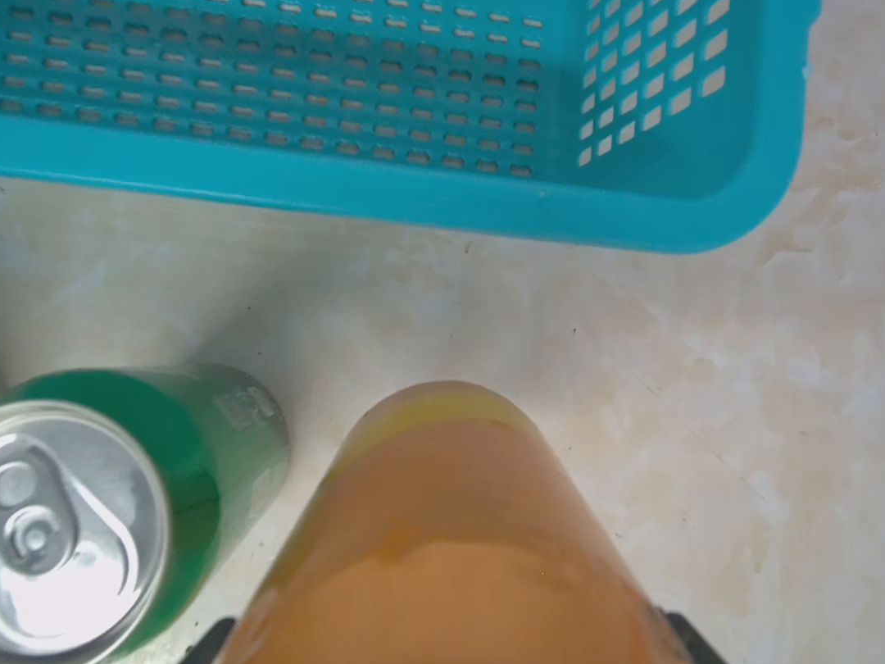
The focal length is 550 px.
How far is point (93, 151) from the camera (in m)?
0.132
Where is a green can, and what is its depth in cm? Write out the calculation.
Position in the image: (70, 514)
Edge pixels: (2, 393), (176, 617)
Size in the image = sqrt((176 - 2)^2 + (617 - 393)^2) = 284 px
Physical size: about 5.9 cm
Depth = focal length * physical size / size in the image = 550 * 5.9 / 284 = 11.4 cm
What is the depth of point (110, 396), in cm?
12.8
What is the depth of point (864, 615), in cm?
24.9
